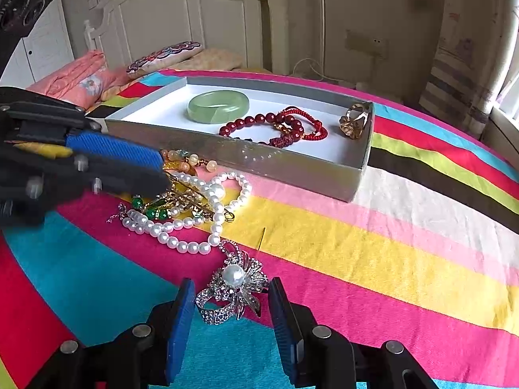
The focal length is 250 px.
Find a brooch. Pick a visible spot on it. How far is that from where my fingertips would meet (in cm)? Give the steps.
Where the fingertips would meet: pixel (233, 293), depth ~ 12.9 cm
Brooch: pixel (241, 277), depth ~ 12.2 cm
Forward = object depth - fingertip depth = 12.2 - 12.9 = -0.7 cm
Right of the fingertips ~ 0.4 cm
Down from the fingertips ~ -1.0 cm
Total distance = sqrt(forward**2 + right**2 + down**2) = sqrt((-0.7)**2 + 0.4**2 + (-1.0)**2) = 1.3 cm
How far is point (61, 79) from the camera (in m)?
0.779
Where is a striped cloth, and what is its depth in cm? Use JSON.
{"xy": [436, 257], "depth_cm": 13.1}
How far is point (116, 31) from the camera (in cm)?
113.6
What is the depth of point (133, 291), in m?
0.141
